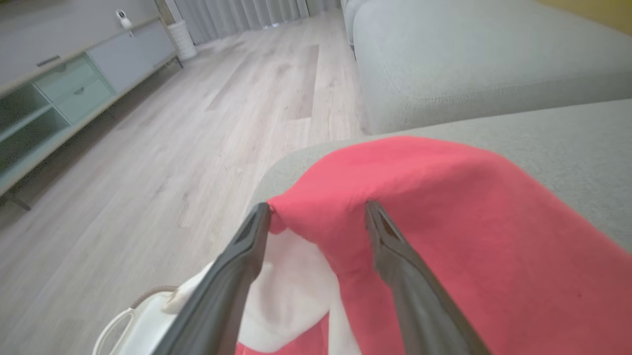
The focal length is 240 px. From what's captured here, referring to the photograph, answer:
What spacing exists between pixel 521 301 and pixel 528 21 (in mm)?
761

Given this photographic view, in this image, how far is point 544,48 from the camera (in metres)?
0.455

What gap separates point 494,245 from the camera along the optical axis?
11.3cm

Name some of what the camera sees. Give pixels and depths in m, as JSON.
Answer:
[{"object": "white basket", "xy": [129, 325], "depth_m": 0.490}, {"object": "white panel", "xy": [291, 296], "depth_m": 0.139}]

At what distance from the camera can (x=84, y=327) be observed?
2.138ft

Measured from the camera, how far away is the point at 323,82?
4.714ft

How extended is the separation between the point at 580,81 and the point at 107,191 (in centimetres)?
166.7

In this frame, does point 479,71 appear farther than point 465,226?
Yes

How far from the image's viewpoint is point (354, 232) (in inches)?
4.24

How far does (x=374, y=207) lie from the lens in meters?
0.098

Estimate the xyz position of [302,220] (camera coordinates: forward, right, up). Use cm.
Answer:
(10.3, -0.6, -1.4)

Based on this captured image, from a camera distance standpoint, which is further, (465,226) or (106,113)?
(106,113)

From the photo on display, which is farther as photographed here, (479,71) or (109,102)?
(109,102)

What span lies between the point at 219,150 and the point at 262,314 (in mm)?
1134

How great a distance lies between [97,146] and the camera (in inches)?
60.79

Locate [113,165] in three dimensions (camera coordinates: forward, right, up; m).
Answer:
(1.302, -1.124, 0.128)

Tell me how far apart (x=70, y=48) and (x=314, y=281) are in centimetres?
267.4

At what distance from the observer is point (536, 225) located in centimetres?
11.5
